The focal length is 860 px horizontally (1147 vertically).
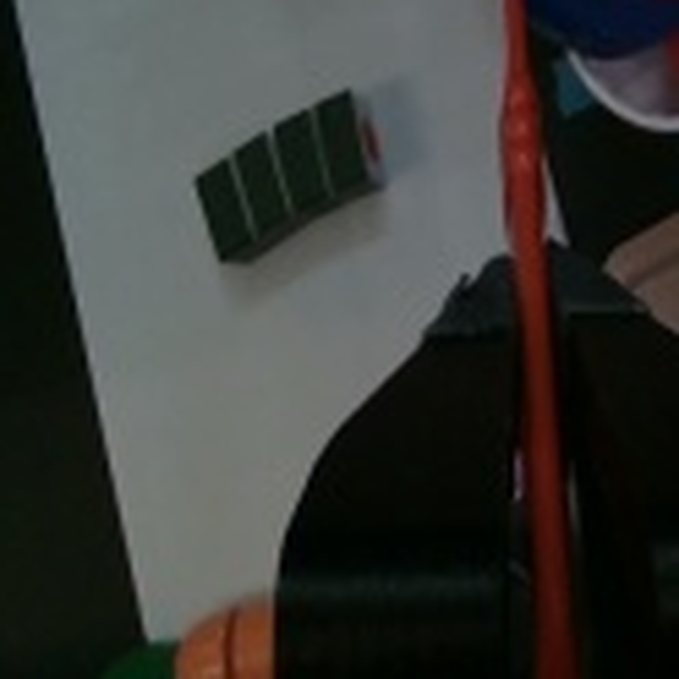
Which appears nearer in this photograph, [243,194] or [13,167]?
[243,194]

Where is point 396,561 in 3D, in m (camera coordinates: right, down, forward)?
(0.005, 0.014, 0.074)

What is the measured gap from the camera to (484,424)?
0.297 feet

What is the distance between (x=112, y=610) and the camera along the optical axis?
52.3 cm

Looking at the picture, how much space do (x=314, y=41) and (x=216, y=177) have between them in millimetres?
82

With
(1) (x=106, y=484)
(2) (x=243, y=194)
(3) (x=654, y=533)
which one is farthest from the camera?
(1) (x=106, y=484)

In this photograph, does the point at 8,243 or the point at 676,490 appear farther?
the point at 8,243

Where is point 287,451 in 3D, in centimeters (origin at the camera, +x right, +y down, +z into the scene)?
(-2.7, 4.5, 49.1)

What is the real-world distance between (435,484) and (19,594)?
50.4 cm

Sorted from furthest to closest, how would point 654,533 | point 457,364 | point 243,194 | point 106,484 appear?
1. point 106,484
2. point 243,194
3. point 457,364
4. point 654,533

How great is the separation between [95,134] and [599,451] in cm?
47.6

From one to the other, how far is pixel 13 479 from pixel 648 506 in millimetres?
514

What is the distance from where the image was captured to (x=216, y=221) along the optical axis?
18.20 inches

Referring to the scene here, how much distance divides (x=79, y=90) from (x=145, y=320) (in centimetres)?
11.0

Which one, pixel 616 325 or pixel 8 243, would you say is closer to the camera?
pixel 616 325

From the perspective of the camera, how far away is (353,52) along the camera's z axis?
1.564 ft

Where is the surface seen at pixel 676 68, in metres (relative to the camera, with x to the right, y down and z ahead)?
(0.165, -0.099, 0.394)

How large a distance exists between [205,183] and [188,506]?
138 mm

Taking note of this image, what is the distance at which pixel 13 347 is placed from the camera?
1.768ft

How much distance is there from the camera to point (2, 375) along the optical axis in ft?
1.775

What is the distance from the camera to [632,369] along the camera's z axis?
9.5 cm

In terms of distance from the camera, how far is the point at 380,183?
46.4 centimetres

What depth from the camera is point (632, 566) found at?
79 mm
